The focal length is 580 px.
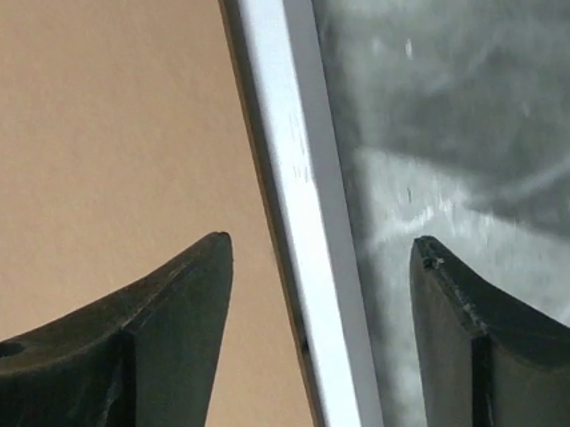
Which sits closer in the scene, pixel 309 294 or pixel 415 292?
pixel 415 292

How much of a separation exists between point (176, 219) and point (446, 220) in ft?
0.320

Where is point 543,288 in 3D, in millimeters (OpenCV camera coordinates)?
(72, 21, 156)

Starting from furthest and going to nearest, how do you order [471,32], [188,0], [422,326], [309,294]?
[309,294] > [188,0] > [471,32] > [422,326]

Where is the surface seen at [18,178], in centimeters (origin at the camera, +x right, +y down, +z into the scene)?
(-11.3, -1.6, 25.8)

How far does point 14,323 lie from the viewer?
0.314m

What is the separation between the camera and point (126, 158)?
214mm

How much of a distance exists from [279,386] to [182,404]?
0.120 metres

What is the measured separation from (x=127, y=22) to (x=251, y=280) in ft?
0.315

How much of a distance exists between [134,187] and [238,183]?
0.049m

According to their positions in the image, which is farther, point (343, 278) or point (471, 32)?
point (343, 278)

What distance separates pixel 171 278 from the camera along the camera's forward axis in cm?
11.4

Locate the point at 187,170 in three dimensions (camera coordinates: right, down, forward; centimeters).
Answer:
(-3.2, -1.5, 20.0)

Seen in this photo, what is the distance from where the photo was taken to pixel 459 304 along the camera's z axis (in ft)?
0.304

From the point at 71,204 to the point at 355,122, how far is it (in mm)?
133

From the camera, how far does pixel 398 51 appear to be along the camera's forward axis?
0.154m

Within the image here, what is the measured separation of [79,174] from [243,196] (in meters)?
0.079

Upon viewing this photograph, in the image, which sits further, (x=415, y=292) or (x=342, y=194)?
(x=342, y=194)

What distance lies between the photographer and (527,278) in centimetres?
15.8

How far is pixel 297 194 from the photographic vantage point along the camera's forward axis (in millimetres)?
182

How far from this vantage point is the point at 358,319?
196mm

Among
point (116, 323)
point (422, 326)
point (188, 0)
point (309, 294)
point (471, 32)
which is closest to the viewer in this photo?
point (116, 323)

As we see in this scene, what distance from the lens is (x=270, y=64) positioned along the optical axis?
0.168m
